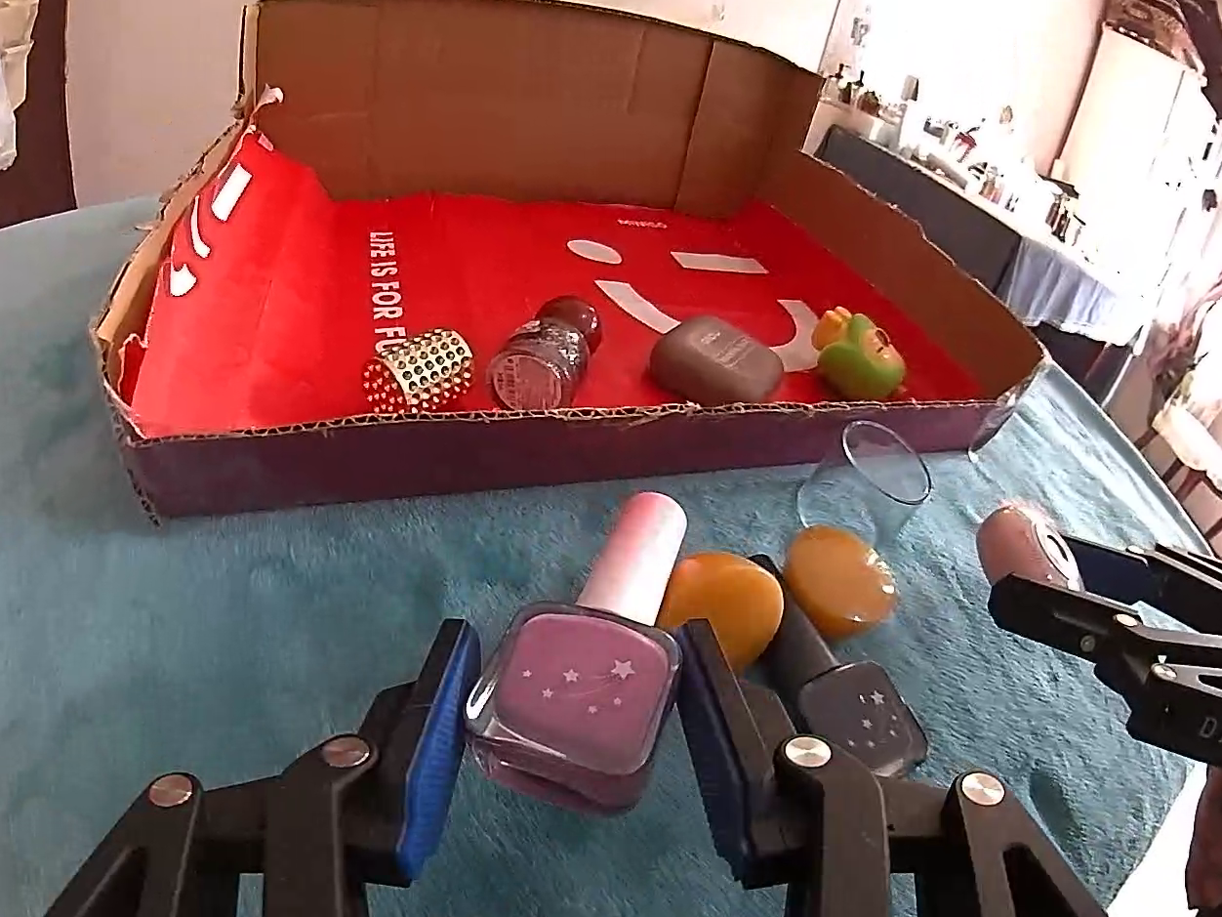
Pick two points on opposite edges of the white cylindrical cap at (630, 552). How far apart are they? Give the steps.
Physical size ≈ 1.6 cm
Endpoints: (605, 544), (673, 567)
Apparent size = √((673 − 605)² + (567 − 544)²) = 72 px
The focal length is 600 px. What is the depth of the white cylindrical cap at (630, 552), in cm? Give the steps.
Distance = focal length × physical size ÷ apparent size = 600 × 1.6 ÷ 72 = 13.3 cm
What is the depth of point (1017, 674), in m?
0.164
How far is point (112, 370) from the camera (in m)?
0.108
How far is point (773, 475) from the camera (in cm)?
21.5
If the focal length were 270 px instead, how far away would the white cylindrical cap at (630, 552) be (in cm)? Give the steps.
Distance = focal length × physical size ÷ apparent size = 270 × 1.6 ÷ 72 = 6.0 cm
